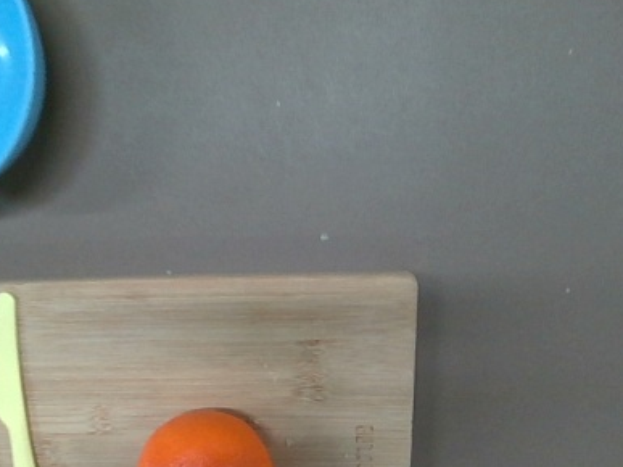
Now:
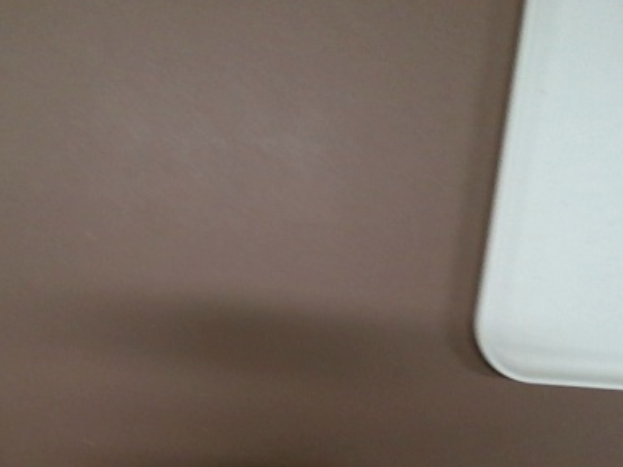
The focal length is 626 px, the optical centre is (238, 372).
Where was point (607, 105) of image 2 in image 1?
out of view
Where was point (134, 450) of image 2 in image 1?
[618, 286]
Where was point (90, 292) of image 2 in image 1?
[564, 115]
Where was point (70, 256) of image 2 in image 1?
[539, 79]
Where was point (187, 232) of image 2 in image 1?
out of view
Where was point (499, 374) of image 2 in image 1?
out of view
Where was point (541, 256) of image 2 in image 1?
out of view
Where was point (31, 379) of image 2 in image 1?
[499, 228]
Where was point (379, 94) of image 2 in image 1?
out of view
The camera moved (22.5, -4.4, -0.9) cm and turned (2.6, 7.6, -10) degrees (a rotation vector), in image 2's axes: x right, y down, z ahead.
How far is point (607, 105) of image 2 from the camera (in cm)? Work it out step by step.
Match in image 1: out of view, so can't triangulate
Depth by eye: about 32.8 cm
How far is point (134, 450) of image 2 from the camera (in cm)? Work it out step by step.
Match in image 1: (618, 286)
Lens distortion: small
Without the rotation = (618, 286) rotated by (-2.6, -7.6, 10) degrees = (518, 375)
Shift in x = 518 - 134 = 384 px
Pixels from centre = 518 - 238 = 280 px
Depth = (focal length * move right - pixels from centre * move ahead) / shift = (626 * 22.5 - 280 * (-0.9)) / 384 = (14085 - (-252)) / 384 = 14337 / 384 = 37.3 cm
